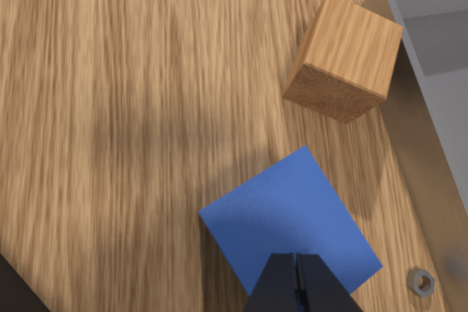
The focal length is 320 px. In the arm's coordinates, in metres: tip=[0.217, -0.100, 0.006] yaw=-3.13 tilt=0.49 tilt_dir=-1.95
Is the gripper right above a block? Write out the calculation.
Block: at (289, 224)
Where the gripper would land: (291, 258)
Error right in the image ≈ -0.001 m
Error up in the image ≈ 0.012 m
Image right, in the arm's axes = (cos(yaw), sin(yaw)) = (cos(-3.13), sin(-3.13)) = (-1.000, -0.012)
Image up, in the arm's axes = (-sin(yaw), cos(yaw)) = (0.012, -1.000)
Move = error right × image right + error up × image up = -0.001 × (-1.000, -0.012) + 0.012 × (0.012, -1.000) = (0.001, -0.012) m
New position = tip + move = (0.217, -0.100) + (0.001, -0.012) = (0.218, -0.112) m
Length of the move = √(0.001² + (-0.012)²) = 0.012 m
Lined up (within 0.02 m)? 0.012 < 0.02, so yes
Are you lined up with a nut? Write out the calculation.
Nut: at (426, 282)
Where the gripper would land: (291, 258)
Error right in the image ≈ 0.094 m
Error up in the image ≈ -0.018 m
Image right, in the arm's axes = (cos(yaw), sin(yaw)) = (cos(-3.13), sin(-3.13)) = (-1.000, -0.012)
Image up, in the arm's axes = (-sin(yaw), cos(yaw)) = (0.012, -1.000)
Move = error right × image right + error up × image up = 0.094 × (-1.000, -0.012) + (-0.018) × (0.012, -1.000) = (-0.094, 0.017) m
New position = tip + move = (0.217, -0.100) + (-0.094, 0.017) = (0.123, -0.083) m
Length of the move = √((-0.094)² + 0.017²) = 0.096 m
Lined up (within 0.02 m)? 0.096 ≥ 0.02, so no
